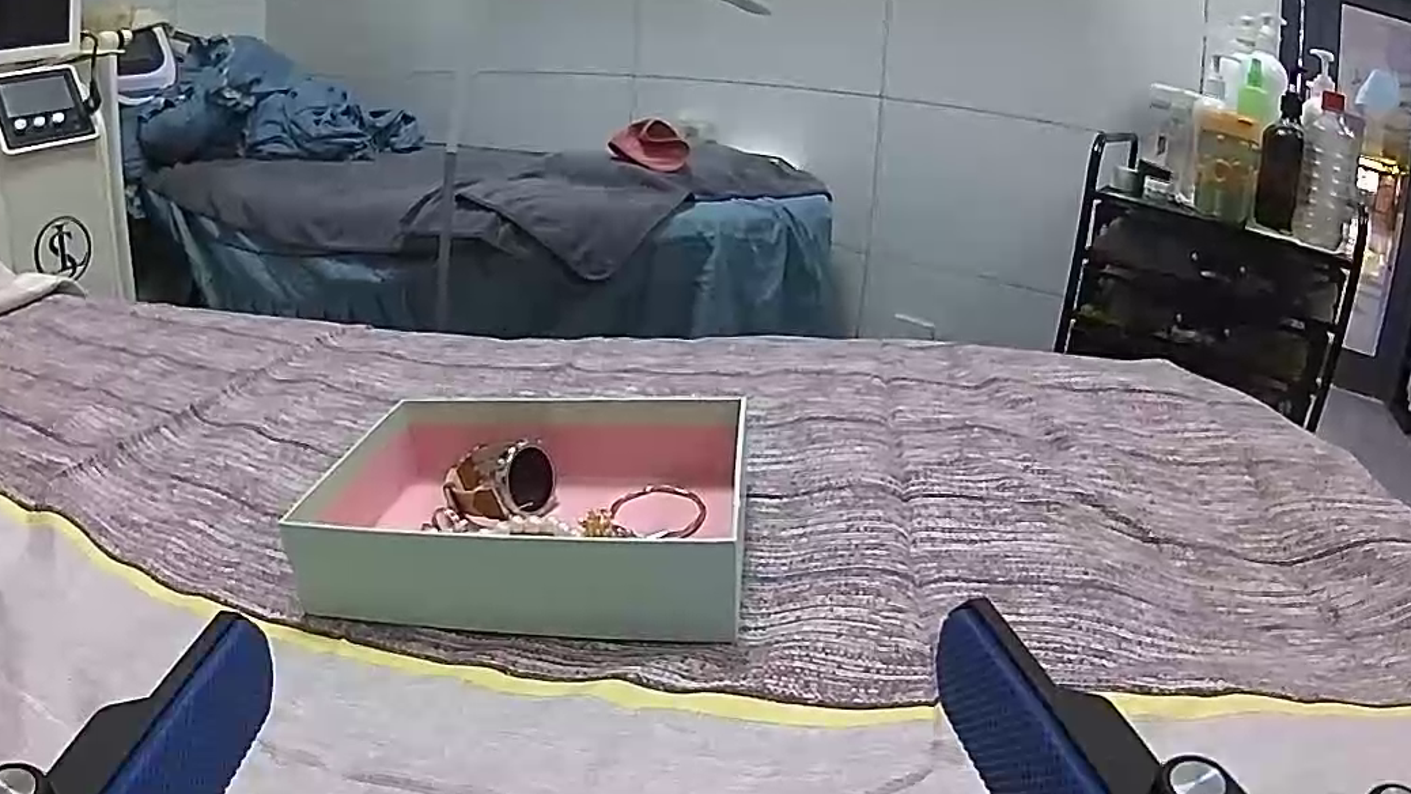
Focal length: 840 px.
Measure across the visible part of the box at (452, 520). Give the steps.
Actual size ≈ 22.5 cm
Edge pixels: (283, 520), (741, 520)
Apparent size = 741 - 283 = 458 px
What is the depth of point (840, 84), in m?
1.492
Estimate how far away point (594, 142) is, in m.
1.915
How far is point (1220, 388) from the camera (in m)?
0.507
